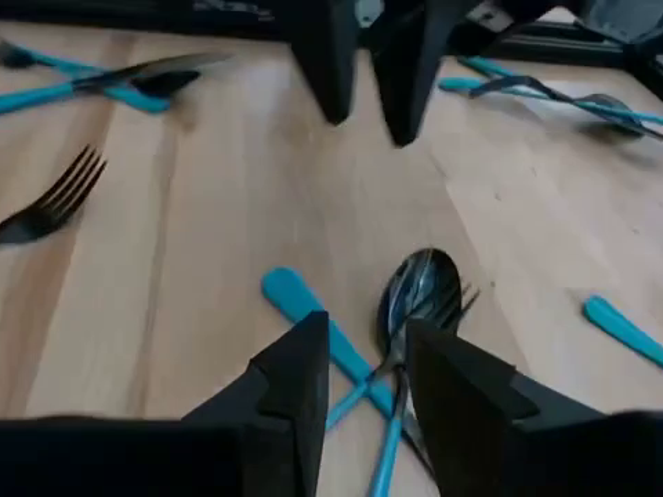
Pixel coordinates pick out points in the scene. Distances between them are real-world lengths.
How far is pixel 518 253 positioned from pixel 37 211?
28.6 cm

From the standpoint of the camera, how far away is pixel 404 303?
8.90 inches

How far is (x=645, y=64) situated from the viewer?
0.50 metres

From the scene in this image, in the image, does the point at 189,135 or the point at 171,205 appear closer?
the point at 171,205

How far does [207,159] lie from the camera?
0.30 meters

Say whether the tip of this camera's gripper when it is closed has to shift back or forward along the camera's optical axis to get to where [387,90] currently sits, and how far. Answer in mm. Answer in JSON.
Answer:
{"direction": "forward", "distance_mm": 63}

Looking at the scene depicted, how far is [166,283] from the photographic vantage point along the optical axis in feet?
0.76

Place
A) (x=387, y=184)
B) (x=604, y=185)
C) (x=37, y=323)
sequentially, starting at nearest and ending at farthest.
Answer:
(x=37, y=323), (x=387, y=184), (x=604, y=185)

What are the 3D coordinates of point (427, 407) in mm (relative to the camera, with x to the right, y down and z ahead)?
(18, 31, 86)

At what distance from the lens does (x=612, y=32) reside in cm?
53.4

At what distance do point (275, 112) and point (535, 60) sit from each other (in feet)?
1.05

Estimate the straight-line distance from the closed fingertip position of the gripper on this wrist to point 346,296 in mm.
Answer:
134

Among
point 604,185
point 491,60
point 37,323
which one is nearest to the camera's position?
point 37,323

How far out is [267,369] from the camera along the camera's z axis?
0.238ft

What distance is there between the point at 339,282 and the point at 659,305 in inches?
7.84

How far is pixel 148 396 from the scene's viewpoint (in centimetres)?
19.2

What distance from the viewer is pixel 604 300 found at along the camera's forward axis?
0.869 ft

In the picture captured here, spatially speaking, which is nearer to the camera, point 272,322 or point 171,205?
point 272,322

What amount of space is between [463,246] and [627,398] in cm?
11.8

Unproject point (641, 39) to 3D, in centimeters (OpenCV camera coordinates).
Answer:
(35.4, -23.9, 51.0)

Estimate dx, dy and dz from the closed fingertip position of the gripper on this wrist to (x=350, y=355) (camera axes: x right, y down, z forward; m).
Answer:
(-0.001, 0.032, 0.107)

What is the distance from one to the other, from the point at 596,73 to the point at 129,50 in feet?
1.60

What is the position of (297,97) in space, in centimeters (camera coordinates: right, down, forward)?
(-2.9, -12.7, 37.5)

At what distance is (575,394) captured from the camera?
223mm

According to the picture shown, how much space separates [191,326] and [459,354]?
6.53 inches

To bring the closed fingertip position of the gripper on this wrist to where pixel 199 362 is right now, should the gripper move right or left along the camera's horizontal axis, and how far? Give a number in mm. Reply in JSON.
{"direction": "left", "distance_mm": 71}

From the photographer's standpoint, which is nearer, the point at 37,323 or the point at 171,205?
the point at 37,323
